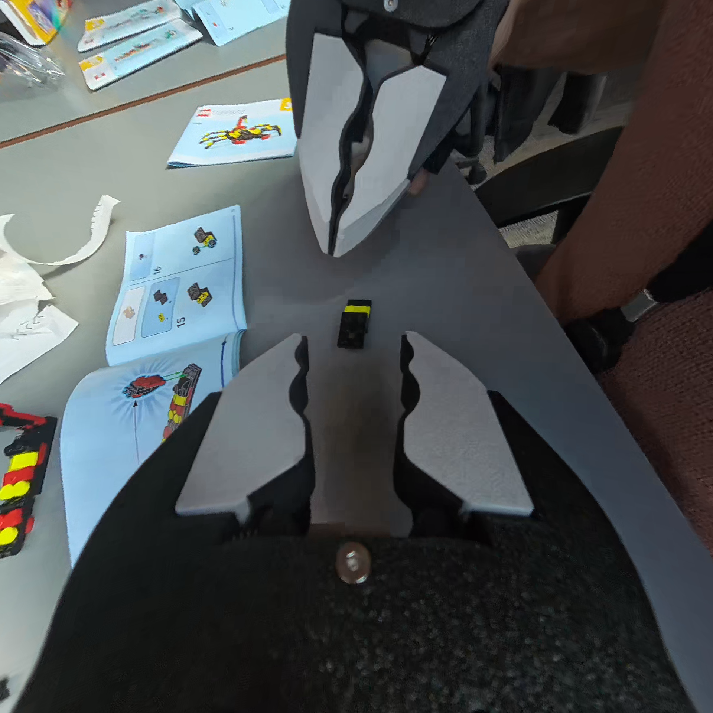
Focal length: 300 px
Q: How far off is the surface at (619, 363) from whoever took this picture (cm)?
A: Estimated at 15.9 cm.
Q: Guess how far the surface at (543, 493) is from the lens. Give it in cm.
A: Its depth is about 6.4 cm.
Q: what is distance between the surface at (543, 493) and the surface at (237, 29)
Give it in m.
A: Best guess: 0.637 m.
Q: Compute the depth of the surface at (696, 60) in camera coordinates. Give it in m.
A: Its depth is about 0.116 m.
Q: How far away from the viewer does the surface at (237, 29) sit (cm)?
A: Maybe 41.9 cm.
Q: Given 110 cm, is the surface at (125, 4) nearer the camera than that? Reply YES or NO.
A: YES
